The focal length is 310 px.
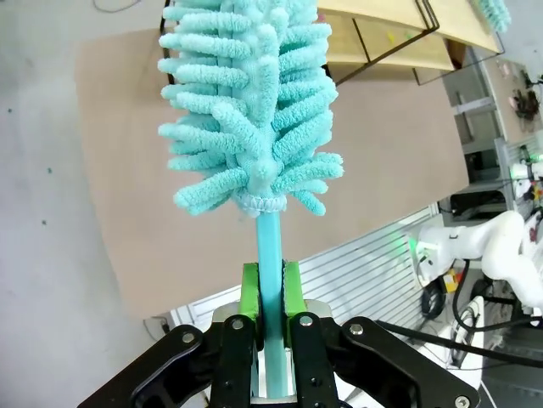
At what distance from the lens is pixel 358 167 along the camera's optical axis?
2.579 feet

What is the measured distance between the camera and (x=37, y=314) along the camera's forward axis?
1.084 meters

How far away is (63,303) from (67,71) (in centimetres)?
111.3

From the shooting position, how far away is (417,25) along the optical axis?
43.0cm

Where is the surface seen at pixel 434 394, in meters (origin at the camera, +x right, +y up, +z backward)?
(0.047, -0.054, -0.070)

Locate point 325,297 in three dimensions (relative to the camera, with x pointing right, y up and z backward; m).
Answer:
(0.156, -0.267, -0.892)

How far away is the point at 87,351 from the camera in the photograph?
1.173 m

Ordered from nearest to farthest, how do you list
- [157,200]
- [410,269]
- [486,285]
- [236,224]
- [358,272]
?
[157,200] → [236,224] → [358,272] → [410,269] → [486,285]

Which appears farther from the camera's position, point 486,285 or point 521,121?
point 486,285

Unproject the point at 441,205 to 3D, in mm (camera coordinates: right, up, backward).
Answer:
(1259, 26, -2079)

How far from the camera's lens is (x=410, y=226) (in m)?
1.064

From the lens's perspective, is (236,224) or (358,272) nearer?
(236,224)

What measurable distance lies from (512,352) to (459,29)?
3.681 metres

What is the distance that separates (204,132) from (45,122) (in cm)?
152.3

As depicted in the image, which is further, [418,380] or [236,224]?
[236,224]

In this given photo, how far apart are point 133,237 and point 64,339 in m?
1.082

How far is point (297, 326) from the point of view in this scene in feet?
0.340

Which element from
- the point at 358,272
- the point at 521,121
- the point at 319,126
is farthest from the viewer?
the point at 521,121

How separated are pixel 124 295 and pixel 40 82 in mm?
1307

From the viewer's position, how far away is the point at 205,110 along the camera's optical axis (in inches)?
4.19

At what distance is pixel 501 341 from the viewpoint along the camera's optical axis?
9.060 feet

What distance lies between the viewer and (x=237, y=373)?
0.272 feet

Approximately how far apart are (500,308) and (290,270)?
353.4 centimetres
